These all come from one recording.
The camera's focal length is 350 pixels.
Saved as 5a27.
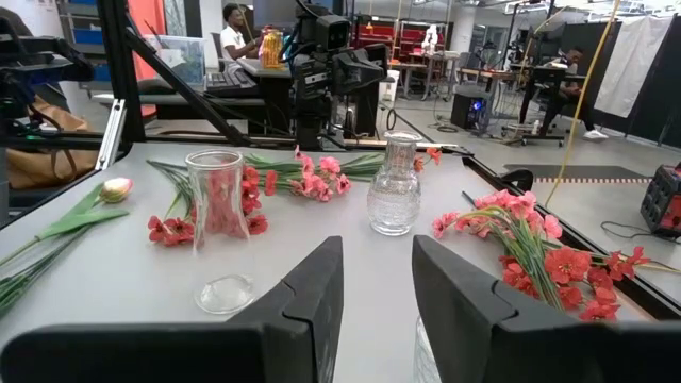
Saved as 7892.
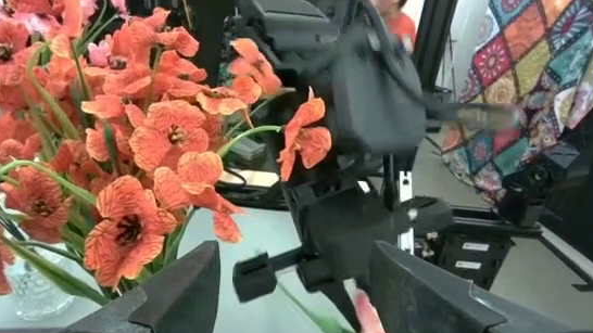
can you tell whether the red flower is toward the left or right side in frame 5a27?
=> right
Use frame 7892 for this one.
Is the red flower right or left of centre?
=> left
